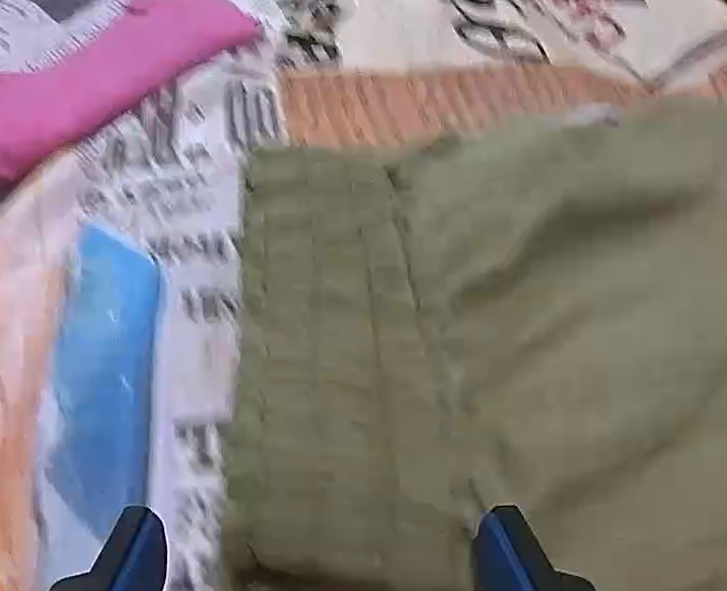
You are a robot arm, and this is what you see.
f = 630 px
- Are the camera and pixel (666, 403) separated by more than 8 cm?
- yes
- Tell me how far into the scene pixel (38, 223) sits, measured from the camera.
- about 27.2 cm
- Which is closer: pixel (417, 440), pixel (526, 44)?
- pixel (417, 440)
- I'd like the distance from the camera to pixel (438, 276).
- about 20.4 cm
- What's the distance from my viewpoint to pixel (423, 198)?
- about 23.6 cm
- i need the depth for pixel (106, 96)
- about 33.4 cm
